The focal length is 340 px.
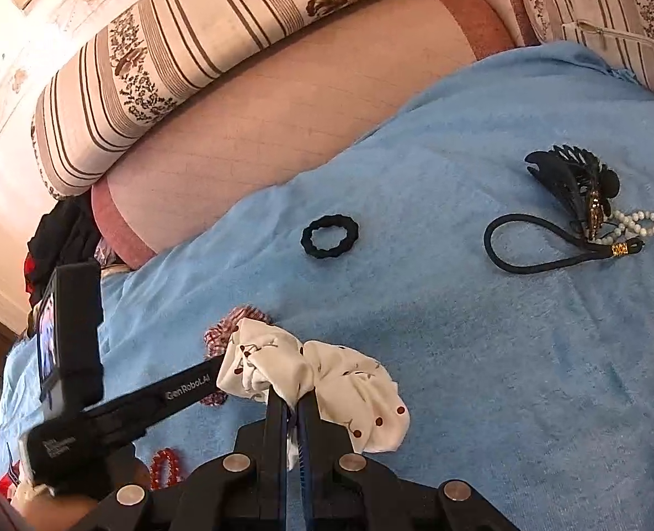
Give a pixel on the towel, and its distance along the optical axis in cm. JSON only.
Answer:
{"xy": [512, 368], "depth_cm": 16.5}

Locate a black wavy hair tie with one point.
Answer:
(329, 236)

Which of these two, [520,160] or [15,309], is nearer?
[520,160]

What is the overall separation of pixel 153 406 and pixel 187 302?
234mm

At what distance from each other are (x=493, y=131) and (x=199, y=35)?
37.8 cm

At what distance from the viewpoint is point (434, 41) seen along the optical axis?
0.402 metres

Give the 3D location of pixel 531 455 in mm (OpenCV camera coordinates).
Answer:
(108, 90, 129)

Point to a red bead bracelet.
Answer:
[168, 467]

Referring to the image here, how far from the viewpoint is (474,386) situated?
0.170 metres

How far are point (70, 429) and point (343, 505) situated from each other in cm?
12.4

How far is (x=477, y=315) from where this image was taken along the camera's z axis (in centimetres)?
19.6

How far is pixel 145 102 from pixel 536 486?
551 millimetres

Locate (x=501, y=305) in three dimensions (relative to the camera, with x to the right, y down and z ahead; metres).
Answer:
(0.110, 0.022, 0.191)

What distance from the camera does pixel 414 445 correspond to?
0.539 feet

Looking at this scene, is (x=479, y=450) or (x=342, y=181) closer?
(x=479, y=450)

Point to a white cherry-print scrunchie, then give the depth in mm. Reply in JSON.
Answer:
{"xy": [336, 379], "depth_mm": 119}

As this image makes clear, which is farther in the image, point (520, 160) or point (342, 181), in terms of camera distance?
point (342, 181)

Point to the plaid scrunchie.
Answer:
[226, 332]

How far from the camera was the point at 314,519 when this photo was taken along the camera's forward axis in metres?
0.059

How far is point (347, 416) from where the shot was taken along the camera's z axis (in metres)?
0.113

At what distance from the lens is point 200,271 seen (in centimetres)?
40.3

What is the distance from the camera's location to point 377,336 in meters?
0.224
